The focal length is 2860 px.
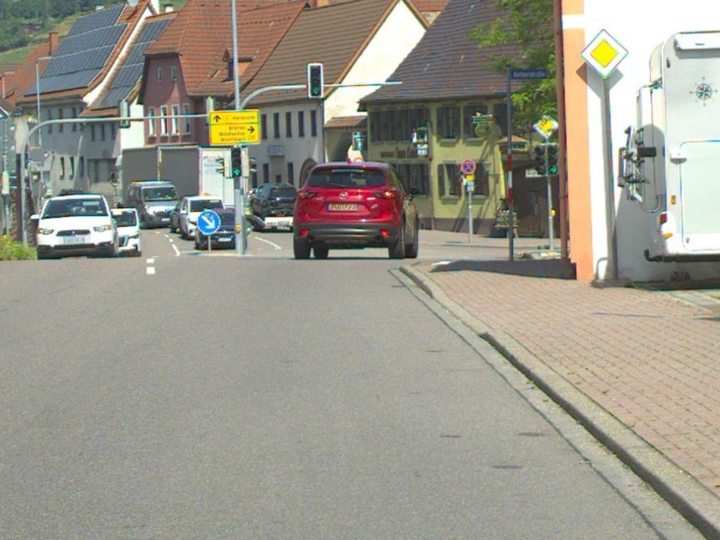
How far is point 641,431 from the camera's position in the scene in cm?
1560

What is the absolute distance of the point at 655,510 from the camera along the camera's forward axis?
506 inches

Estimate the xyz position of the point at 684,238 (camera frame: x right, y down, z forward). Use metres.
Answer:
(3.38, -0.33, 29.83)

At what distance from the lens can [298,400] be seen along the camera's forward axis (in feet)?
61.5

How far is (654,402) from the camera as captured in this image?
17073 millimetres

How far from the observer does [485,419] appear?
1734 centimetres

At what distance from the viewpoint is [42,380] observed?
2014 centimetres

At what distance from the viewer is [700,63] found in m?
30.7

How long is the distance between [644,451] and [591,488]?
1188mm

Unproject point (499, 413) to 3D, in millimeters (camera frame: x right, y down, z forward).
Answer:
(849, 869, 17439)

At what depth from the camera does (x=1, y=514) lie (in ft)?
41.1

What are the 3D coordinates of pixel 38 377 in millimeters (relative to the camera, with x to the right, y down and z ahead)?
(-2242, 744, 20006)

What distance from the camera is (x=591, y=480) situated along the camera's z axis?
549 inches
